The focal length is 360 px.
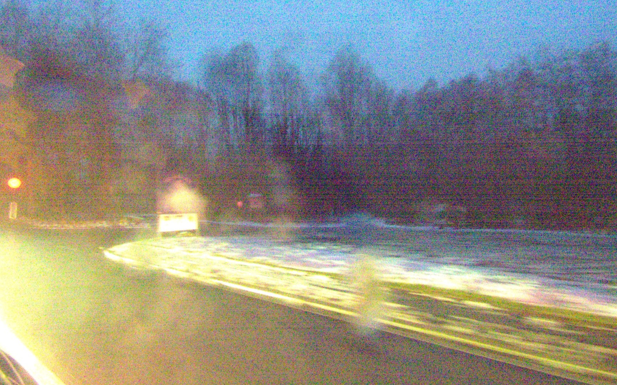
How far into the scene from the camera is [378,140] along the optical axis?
49.9 m

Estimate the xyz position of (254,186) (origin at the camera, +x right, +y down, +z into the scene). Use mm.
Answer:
(-5055, -522, 34074)

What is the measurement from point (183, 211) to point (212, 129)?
50.0m

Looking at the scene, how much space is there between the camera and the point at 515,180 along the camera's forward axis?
112ft

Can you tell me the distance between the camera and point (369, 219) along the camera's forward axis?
47.0 metres

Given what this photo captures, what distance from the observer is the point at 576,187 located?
125 feet

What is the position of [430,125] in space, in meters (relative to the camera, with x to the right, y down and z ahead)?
(14.64, -7.77, 43.84)

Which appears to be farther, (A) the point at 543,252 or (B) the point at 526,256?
(A) the point at 543,252

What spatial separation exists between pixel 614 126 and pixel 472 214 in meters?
15.2

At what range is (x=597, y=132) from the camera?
3762 cm

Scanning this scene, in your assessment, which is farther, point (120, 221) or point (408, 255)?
point (120, 221)

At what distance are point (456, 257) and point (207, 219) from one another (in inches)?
1097

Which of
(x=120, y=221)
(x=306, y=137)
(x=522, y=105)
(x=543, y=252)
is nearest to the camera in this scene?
(x=543, y=252)

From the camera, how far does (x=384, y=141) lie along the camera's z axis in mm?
44256

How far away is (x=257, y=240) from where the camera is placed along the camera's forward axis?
1616cm

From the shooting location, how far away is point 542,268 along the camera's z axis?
9295 mm

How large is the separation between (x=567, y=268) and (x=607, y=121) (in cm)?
3185

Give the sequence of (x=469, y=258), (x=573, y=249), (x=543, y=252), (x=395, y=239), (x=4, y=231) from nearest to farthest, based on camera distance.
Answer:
1. (x=469, y=258)
2. (x=543, y=252)
3. (x=573, y=249)
4. (x=395, y=239)
5. (x=4, y=231)

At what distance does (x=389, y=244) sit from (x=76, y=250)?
1115 cm

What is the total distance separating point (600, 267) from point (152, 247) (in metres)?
12.6

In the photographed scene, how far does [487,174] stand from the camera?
4579 centimetres

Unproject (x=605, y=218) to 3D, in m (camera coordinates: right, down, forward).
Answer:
(20.61, 1.77, 25.50)

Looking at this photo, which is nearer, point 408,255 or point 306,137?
point 408,255
